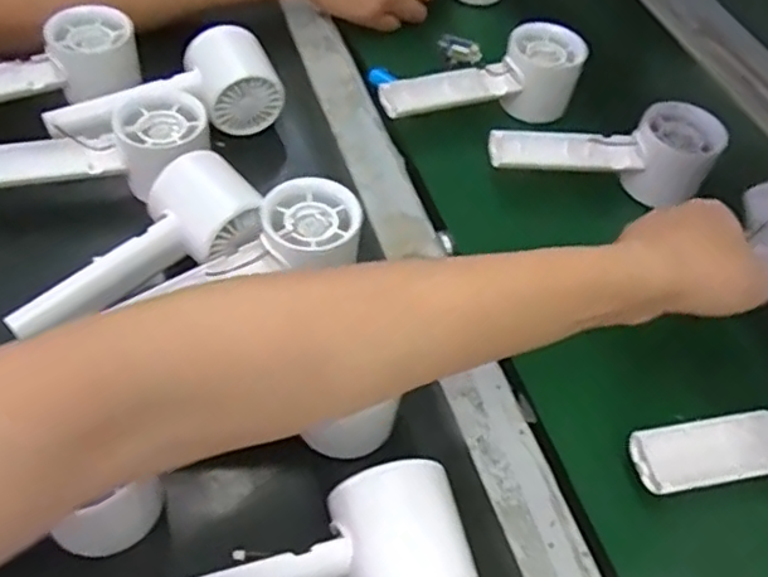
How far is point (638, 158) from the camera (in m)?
0.497
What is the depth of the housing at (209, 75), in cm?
51.3
